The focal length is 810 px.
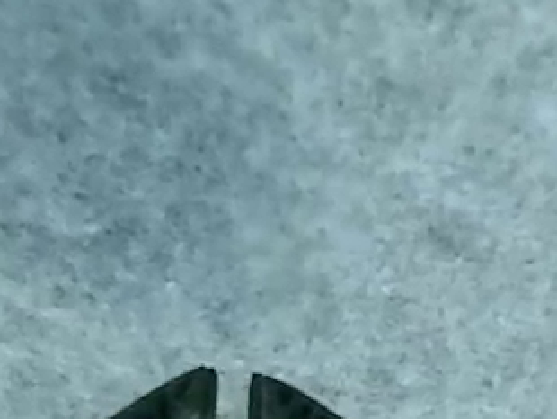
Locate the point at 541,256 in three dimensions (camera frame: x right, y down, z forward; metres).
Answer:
(0.041, 0.007, 0.125)

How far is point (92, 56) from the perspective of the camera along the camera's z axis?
4.61 inches

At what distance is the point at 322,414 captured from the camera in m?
0.12

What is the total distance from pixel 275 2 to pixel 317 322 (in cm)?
5.1

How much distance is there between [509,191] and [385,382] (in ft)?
0.13

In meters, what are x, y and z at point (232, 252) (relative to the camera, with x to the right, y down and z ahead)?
(-0.007, 0.007, 0.127)

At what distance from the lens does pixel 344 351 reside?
0.438ft

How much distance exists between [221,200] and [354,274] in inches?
0.95

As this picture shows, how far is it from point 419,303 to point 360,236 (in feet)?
0.05

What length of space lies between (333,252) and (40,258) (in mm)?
47

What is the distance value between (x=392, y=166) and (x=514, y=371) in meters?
0.04

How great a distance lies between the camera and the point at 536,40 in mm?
113

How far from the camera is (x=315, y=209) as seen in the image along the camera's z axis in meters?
0.12

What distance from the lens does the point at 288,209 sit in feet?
0.41

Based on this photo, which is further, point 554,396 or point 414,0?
point 554,396

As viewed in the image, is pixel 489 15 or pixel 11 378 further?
pixel 11 378

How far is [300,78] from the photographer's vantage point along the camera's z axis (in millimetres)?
117

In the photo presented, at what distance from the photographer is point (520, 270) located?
0.415 ft

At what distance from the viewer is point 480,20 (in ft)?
0.37

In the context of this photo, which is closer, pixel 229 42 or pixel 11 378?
pixel 229 42

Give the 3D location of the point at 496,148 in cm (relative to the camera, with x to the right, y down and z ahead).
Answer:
(3.2, -0.9, 11.9)
